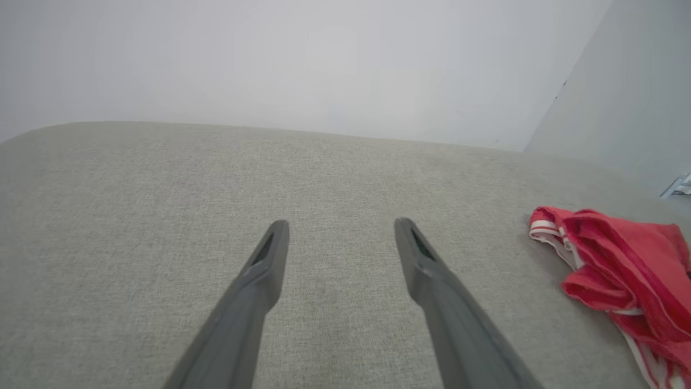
<question>From where this photo was taken, how far away is the point at (92,105)? A rough figure will do.</question>
<answer>48 centimeters.</answer>
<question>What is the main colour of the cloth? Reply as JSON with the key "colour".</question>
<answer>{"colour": "red"}</answer>
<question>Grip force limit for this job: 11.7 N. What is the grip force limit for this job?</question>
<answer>11.7 N</answer>
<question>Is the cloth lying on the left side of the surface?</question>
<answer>No, it's on the right side.</answer>
<question>please estimate depth for the point at (194,114)
A rough figure will do.</question>
<answer>53 centimeters.</answer>
<question>What's farther from the viewpoint: the point at (67,110) or the point at (596,280)?</question>
<answer>The point at (67,110).</answer>
<question>the plain pale wall at (269,53) or the point at (628,307) nearer to camera</question>
<answer>The point at (628,307).</answer>
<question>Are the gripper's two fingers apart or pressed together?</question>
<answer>The two fingers are apart, with a gap between them.</answer>
